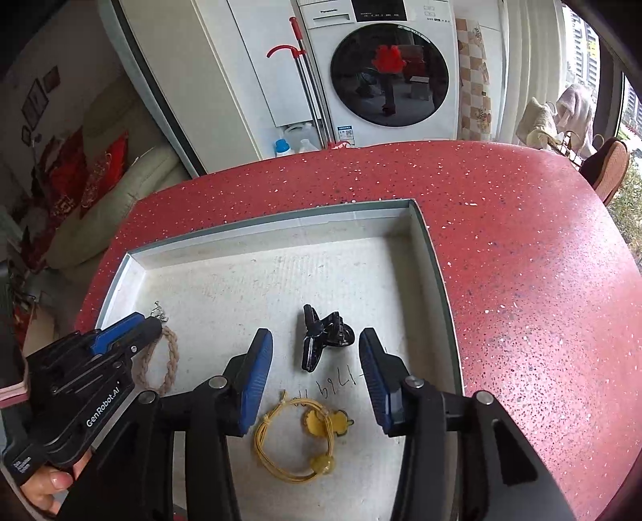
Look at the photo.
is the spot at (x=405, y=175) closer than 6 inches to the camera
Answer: no
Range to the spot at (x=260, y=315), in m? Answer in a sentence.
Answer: Relative to the camera, the spot at (x=260, y=315) sits at a depth of 0.174 metres.
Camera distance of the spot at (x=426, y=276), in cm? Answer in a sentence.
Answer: The spot at (x=426, y=276) appears at a camera distance of 14.3 centimetres.
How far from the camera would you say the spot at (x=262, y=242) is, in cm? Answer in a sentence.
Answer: From the viewpoint of this photo, the spot at (x=262, y=242) is 20.0 centimetres away.
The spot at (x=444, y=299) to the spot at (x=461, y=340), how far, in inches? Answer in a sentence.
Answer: The segment joining the spot at (x=444, y=299) and the spot at (x=461, y=340) has a length of 1.7 inches.
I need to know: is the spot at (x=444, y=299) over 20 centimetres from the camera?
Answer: no
